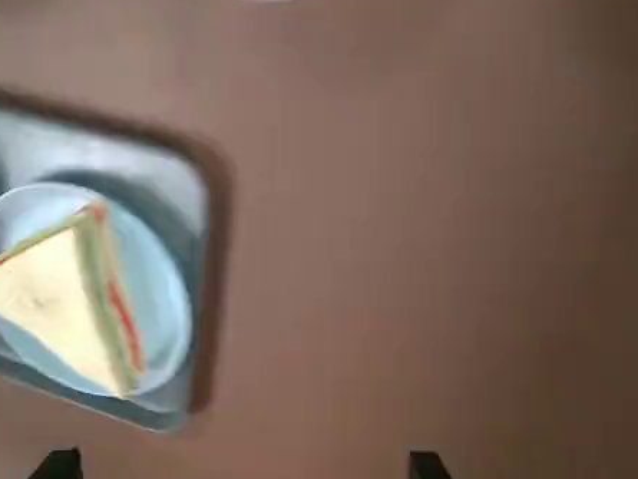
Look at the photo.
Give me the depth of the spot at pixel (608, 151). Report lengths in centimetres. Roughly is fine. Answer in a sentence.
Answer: The image puts the spot at pixel (608, 151) at a depth of 31 cm.
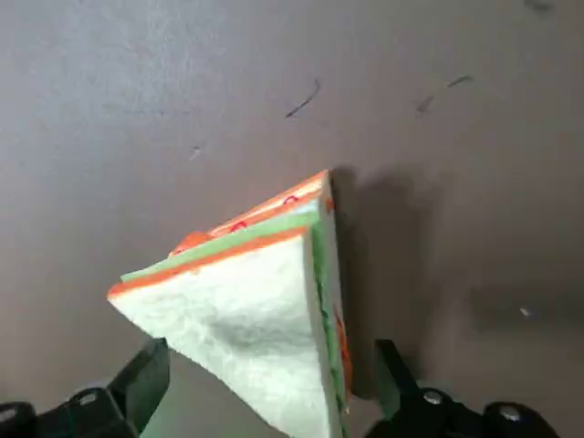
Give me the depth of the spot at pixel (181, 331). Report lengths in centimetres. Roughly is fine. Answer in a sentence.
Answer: The image puts the spot at pixel (181, 331) at a depth of 16 cm.
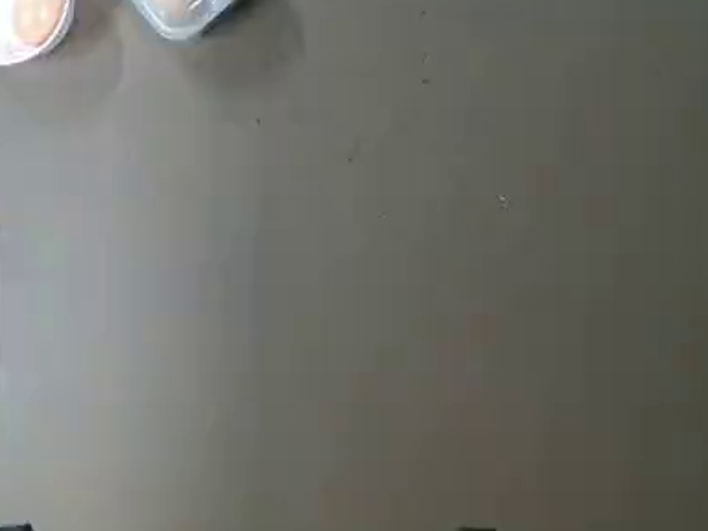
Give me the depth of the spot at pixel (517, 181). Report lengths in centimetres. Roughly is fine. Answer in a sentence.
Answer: The image puts the spot at pixel (517, 181) at a depth of 63 cm.
